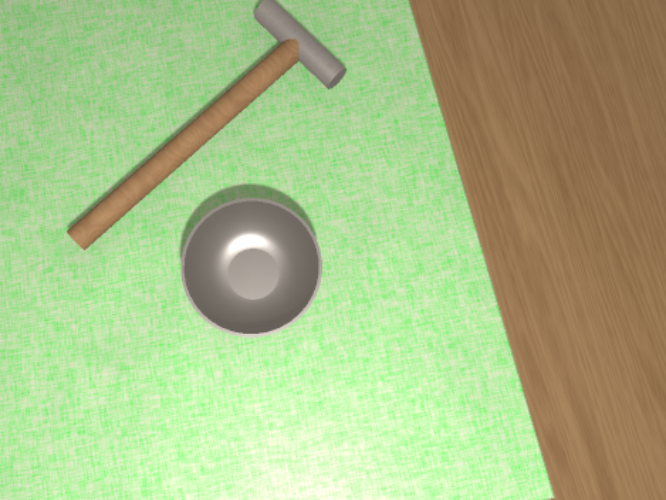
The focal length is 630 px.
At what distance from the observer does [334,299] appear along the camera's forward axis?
0.620 meters

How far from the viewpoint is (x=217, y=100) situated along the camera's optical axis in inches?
24.74

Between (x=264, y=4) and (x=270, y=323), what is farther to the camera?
(x=264, y=4)

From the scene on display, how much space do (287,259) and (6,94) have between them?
1.120 ft

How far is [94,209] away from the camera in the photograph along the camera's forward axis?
0.594 m

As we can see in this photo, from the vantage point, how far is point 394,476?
0.591 metres

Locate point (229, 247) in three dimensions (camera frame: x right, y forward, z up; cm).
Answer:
(-10.2, 61.5, 0.2)

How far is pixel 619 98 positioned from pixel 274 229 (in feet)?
3.403

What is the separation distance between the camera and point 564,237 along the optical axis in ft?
4.260

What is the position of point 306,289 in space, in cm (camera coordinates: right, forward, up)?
(-2.6, 59.4, -3.7)

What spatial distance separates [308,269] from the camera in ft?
1.964

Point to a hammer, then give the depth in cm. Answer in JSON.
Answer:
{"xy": [215, 118], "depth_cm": 62.1}

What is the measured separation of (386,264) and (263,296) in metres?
0.125

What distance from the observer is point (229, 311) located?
596mm

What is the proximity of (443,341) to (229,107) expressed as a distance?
1.019 feet

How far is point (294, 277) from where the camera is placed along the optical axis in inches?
24.04

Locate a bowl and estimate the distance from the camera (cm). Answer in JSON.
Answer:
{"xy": [252, 267], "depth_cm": 61.5}
